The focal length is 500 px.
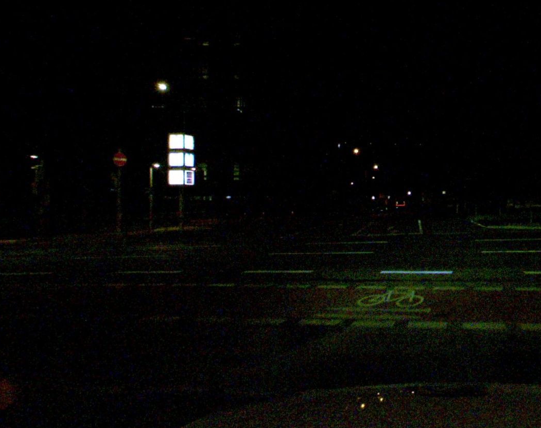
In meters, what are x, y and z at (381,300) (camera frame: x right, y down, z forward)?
(1.65, 1.31, 7.54)

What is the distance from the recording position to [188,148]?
83.2 ft

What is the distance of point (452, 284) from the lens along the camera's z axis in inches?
336

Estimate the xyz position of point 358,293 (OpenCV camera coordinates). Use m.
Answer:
(1.38, 1.28, 8.08)

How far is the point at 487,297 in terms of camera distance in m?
7.06

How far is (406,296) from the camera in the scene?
763cm

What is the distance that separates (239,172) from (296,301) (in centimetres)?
6165

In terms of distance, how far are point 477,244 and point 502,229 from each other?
17.3 feet

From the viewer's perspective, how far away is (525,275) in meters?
8.80

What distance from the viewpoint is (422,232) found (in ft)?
66.8

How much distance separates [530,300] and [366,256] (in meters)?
6.46

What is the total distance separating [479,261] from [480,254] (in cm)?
145

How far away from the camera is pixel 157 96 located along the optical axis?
6418 centimetres

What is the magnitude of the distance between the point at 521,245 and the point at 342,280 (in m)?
7.09

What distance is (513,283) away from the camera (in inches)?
320

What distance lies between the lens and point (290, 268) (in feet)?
38.3

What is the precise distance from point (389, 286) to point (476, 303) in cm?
200

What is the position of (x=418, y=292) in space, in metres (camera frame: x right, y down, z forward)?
(2.34, 1.28, 7.88)
